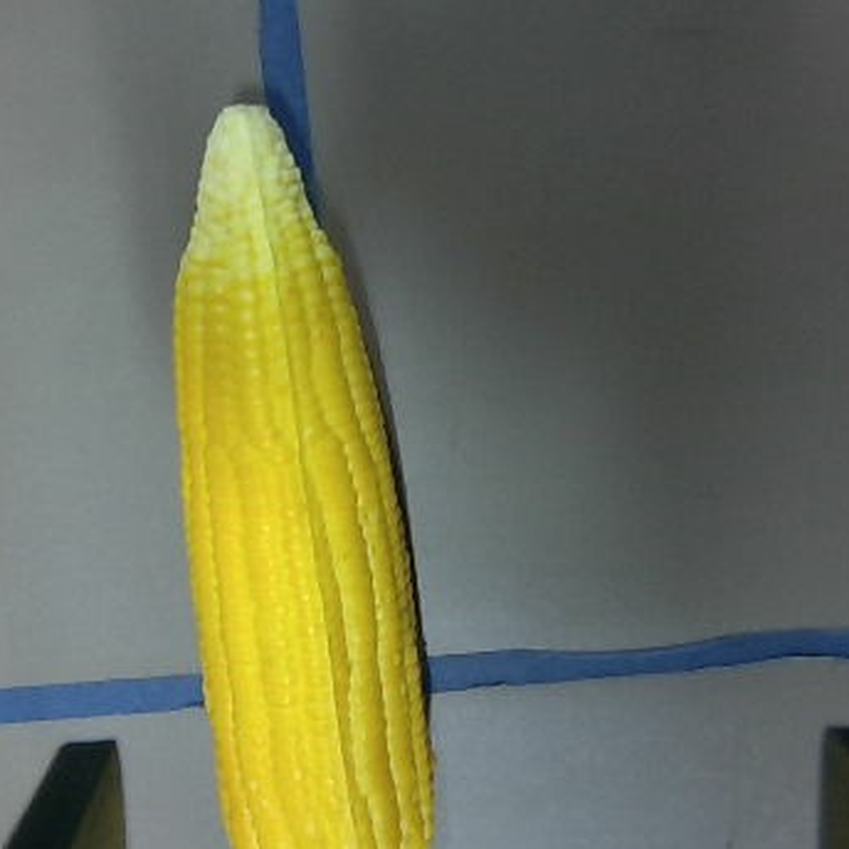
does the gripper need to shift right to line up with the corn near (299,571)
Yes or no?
no
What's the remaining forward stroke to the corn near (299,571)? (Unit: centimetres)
8.8 cm forward.
